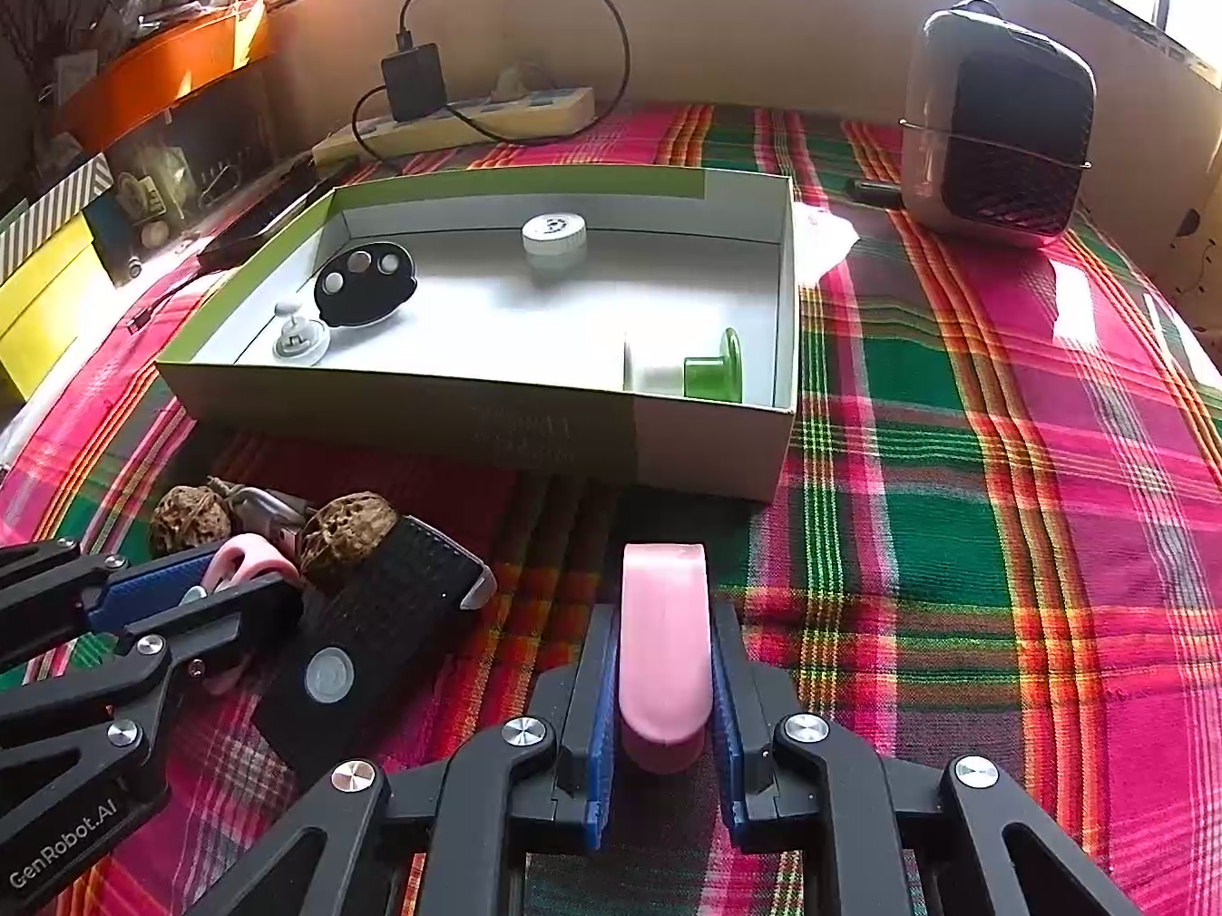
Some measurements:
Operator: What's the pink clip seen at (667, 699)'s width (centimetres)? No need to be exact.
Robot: about 2 cm
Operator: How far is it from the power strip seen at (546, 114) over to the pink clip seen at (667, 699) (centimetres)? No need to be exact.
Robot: about 41 cm
